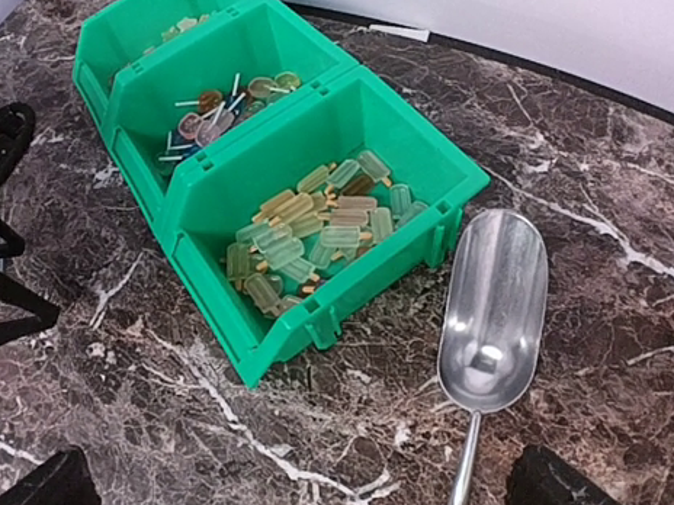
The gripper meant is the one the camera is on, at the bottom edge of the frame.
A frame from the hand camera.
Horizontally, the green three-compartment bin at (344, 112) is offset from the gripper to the right.
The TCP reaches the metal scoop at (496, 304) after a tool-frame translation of 11.0 cm right, 6.5 cm down and 15.9 cm forward.
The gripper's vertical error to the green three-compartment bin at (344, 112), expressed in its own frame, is 1.5 cm up.
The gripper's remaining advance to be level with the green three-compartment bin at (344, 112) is 27.3 cm.
